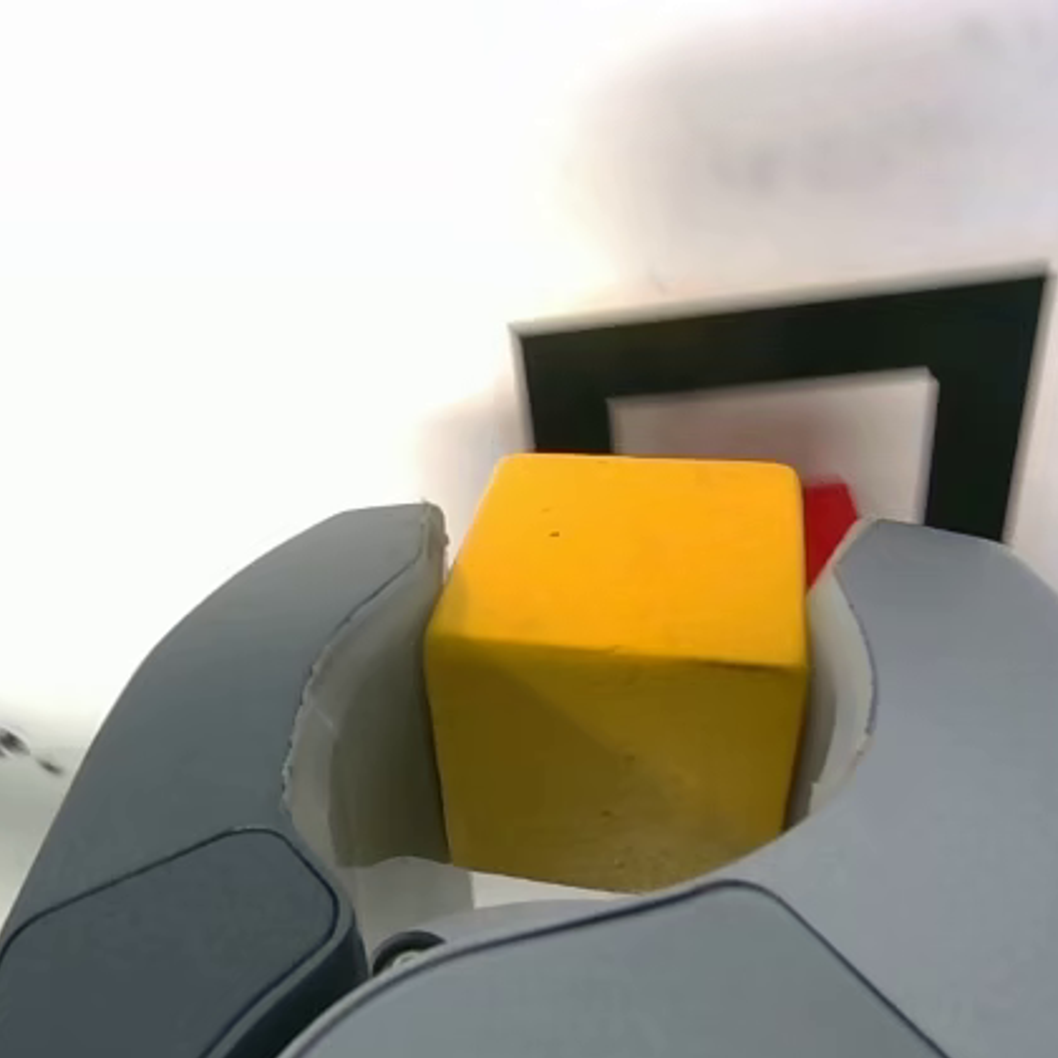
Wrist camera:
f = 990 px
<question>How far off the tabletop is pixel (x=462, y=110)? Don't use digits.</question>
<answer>Zero centimetres.</answer>
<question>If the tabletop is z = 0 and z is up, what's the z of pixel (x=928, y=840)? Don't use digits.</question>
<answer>Fourteen centimetres.</answer>
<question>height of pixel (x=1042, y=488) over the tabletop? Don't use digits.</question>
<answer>Zero centimetres.</answer>
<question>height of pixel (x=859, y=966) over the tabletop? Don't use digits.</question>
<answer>Fifteen centimetres.</answer>
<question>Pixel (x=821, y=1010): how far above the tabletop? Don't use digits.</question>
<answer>Fifteen centimetres.</answer>
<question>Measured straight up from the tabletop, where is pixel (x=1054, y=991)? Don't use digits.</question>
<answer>Fifteen centimetres.</answer>
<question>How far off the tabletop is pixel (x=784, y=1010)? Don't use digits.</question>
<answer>Sixteen centimetres.</answer>
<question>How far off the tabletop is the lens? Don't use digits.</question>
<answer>Nineteen centimetres.</answer>
